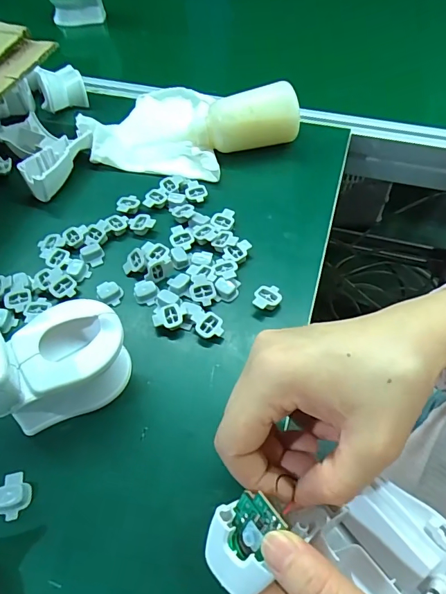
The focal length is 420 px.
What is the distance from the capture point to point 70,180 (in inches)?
17.87

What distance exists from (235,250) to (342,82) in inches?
39.97

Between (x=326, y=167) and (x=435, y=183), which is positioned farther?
(x=435, y=183)

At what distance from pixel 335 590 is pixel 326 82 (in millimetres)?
1260

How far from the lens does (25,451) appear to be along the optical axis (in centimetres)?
28.8

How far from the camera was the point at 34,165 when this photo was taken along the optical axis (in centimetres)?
41.9

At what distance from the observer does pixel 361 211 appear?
1494 millimetres

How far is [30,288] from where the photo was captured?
0.36 m

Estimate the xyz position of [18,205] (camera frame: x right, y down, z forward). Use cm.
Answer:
(-21.1, -9.4, 43.4)

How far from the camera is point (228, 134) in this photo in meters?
0.46

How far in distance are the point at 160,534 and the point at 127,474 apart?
0.139 feet

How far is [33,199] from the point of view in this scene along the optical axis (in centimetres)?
43.6

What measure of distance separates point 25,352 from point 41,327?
19mm

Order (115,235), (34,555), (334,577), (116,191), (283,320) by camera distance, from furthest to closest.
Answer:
1. (116,191)
2. (115,235)
3. (283,320)
4. (34,555)
5. (334,577)

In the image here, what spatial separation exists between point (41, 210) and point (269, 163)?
0.25 m

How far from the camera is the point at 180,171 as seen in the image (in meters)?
0.47

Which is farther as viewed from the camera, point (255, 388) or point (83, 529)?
point (83, 529)

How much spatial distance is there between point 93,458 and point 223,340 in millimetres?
125

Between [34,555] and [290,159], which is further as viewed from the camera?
[290,159]

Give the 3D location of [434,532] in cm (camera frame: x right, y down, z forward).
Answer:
(10.6, 11.8, 21.2)

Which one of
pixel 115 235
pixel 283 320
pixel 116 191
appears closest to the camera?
pixel 283 320

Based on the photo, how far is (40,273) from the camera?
1.216 ft

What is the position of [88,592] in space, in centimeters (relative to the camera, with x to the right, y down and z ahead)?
(-7.7, 16.9, 24.2)
